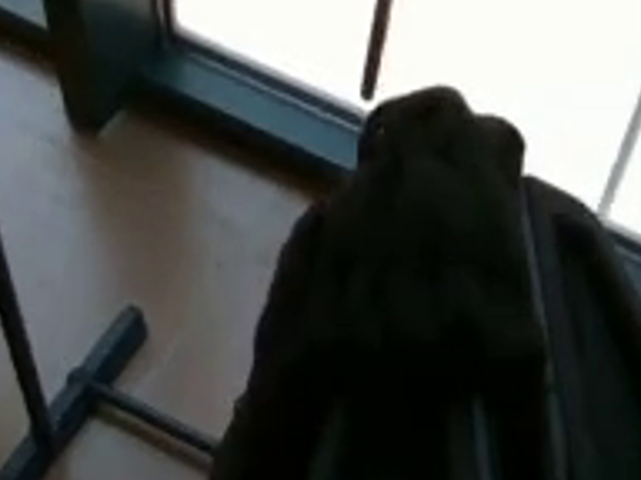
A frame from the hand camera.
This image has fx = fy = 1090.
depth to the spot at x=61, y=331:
4.6 ft.
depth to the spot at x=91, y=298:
4.7 ft.
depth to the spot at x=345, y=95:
5.1 ft.
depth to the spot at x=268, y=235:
4.9 ft.
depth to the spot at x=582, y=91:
4.4 ft.
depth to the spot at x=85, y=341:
4.6 ft.
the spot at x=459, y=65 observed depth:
4.6 ft.
